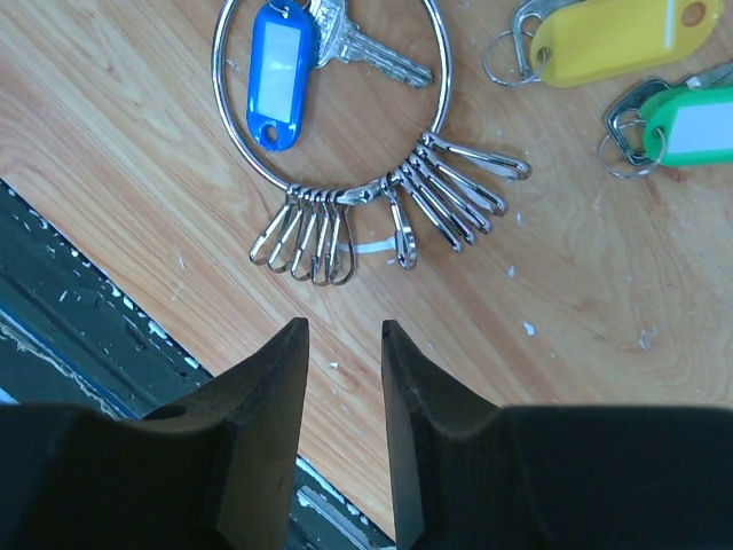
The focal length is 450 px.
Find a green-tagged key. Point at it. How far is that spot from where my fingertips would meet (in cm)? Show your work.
Where the fingertips would meet: pixel (343, 330), depth ≈ 14.9 cm
Green-tagged key: pixel (693, 120), depth ≈ 12.9 cm
Ahead = object depth - fingertip depth = 12.9 - 14.9 = -2.0 cm
Right of the fingertips ≈ 10.4 cm
Down from the fingertips ≈ -6.4 cm
Straight-line distance = sqrt(ahead^2 + right^2 + down^2) = sqrt((-2.0)^2 + 10.4^2 + (-6.4)^2) = 12.4 cm
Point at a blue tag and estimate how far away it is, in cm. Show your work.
Location: (281, 63)
Edges: (249, 73), (307, 77)
Apparent size = sqrt((307 - 249)^2 + (77 - 73)^2) = 58 px
Physical size ≈ 2.0 cm
Depth = focal length * physical size / apparent size = 450 * 2.0 / 58 = 15.5 cm
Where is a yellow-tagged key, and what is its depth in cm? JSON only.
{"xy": [591, 40], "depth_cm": 12.7}
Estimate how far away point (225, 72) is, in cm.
15.8
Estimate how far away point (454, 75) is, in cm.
14.4
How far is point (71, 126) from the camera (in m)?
0.179
